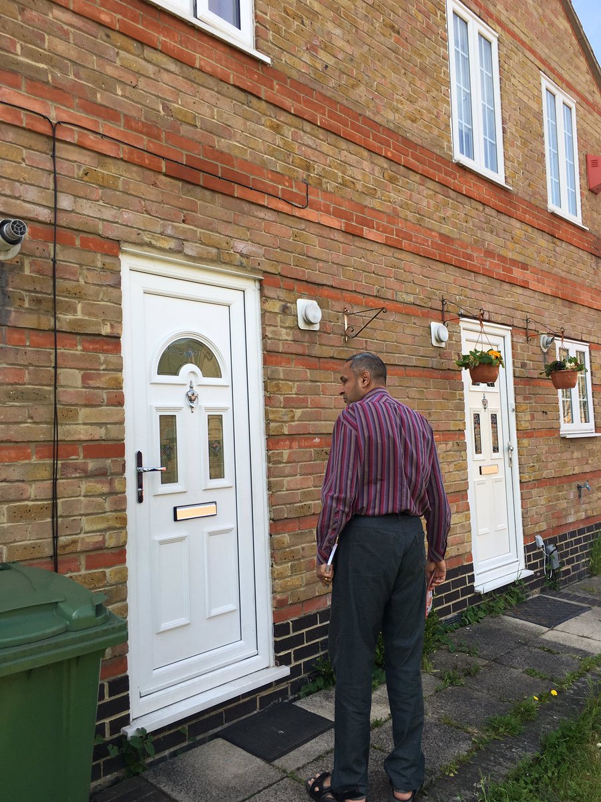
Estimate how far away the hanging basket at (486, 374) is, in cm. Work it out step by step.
Opposite edges: (469, 372), (499, 372)
True span ~ 27.5 cm
Span in the image = 499 - 469 = 30 px
Focal length ~ 630 px
Depth = focal length * true span / span in the image = 630 * 27.5 / 30 = 577.5 cm
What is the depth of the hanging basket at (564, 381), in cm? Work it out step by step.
Opposite edges: (550, 379), (577, 379)
True span ~ 30.5 cm
Span in the image = 577 - 550 = 27 px
Depth = focal length * true span / span in the image = 630 * 30.5 / 27 = 711.7 cm
